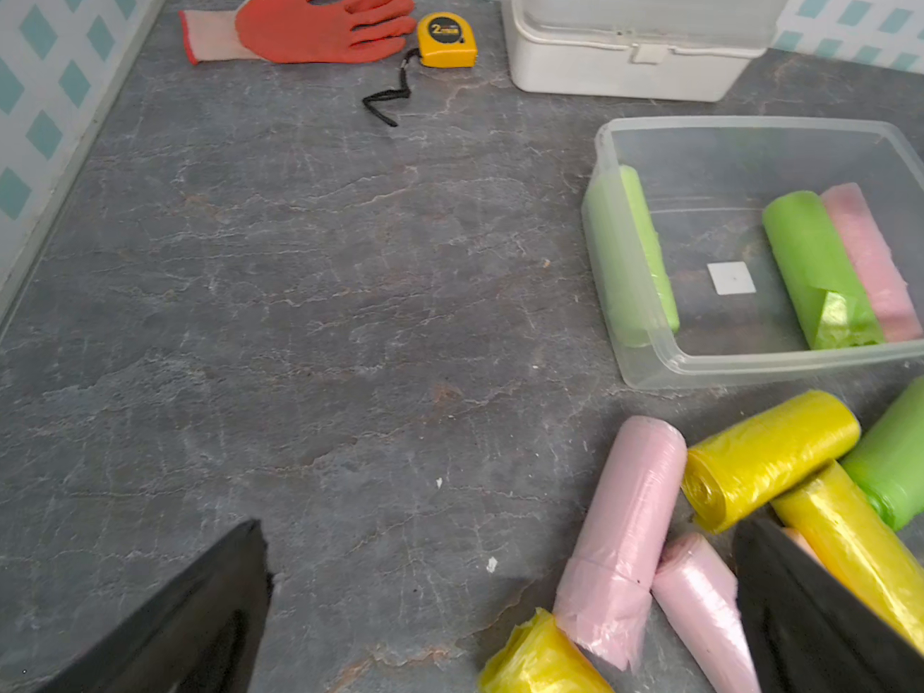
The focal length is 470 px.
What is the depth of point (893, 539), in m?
0.31
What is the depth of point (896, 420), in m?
0.37
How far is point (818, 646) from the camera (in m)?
0.07
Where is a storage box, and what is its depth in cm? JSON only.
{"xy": [716, 167], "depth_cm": 43.7}
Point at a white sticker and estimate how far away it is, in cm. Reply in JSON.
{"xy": [730, 276], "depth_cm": 43.9}
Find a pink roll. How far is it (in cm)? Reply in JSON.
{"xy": [603, 603], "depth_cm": 26.7}
